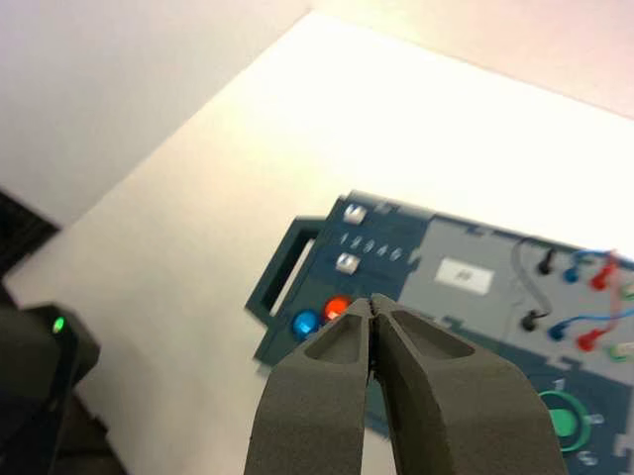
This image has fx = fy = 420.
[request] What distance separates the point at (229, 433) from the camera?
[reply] 0.464 metres
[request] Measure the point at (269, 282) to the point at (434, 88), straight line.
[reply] 0.422 metres
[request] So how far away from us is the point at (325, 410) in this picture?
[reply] 0.072 metres
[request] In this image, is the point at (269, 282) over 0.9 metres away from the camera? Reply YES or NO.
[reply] NO
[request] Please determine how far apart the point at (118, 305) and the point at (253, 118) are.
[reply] 0.363 metres
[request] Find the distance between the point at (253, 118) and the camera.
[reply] 0.726 metres
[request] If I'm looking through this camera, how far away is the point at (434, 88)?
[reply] 0.652 metres
